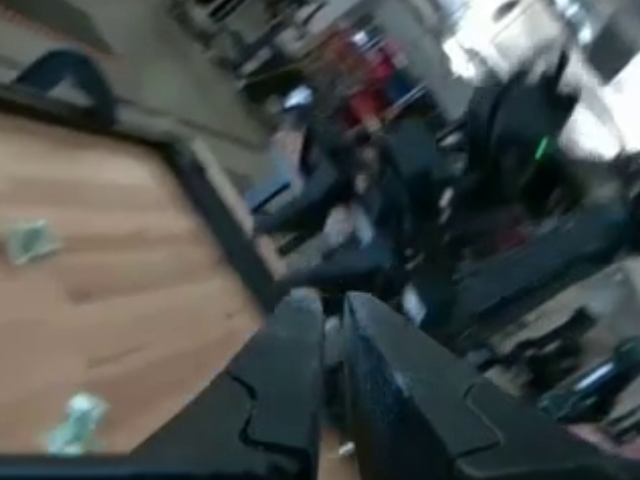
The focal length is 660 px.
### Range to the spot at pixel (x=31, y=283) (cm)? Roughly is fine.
42 cm.

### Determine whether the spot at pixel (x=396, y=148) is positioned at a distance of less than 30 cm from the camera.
No.

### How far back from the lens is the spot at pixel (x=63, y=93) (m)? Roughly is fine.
0.62 m.

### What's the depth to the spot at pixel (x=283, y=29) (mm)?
4184 mm.

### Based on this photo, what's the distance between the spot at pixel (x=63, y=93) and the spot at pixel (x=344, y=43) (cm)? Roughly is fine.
376 cm.

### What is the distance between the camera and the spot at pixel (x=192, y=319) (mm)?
592 mm.

